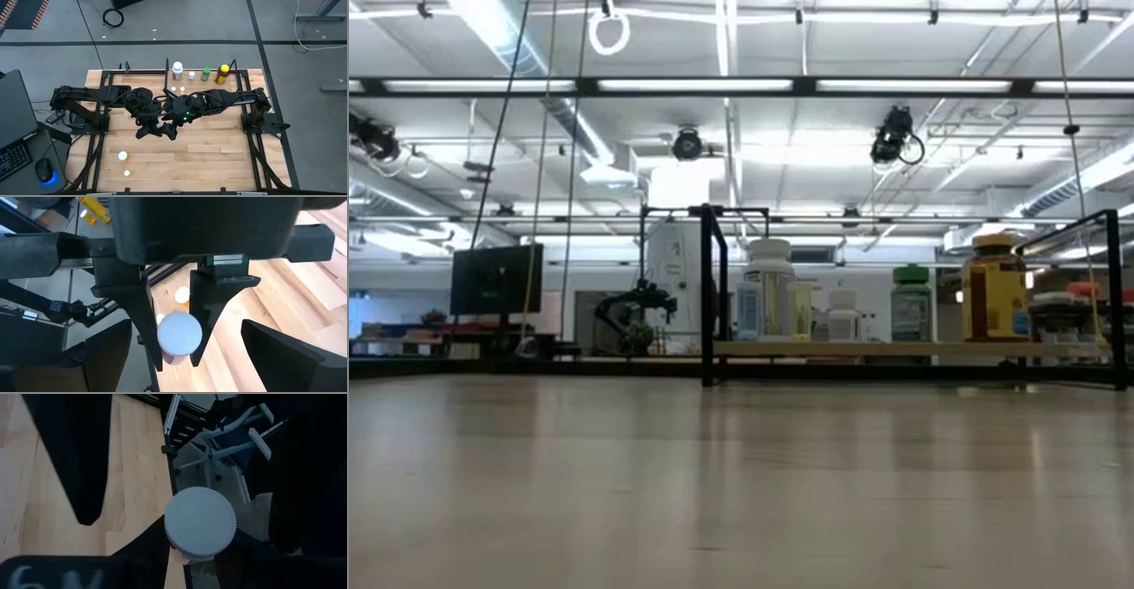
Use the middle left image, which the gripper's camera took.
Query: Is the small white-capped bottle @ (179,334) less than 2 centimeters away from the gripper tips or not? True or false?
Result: True
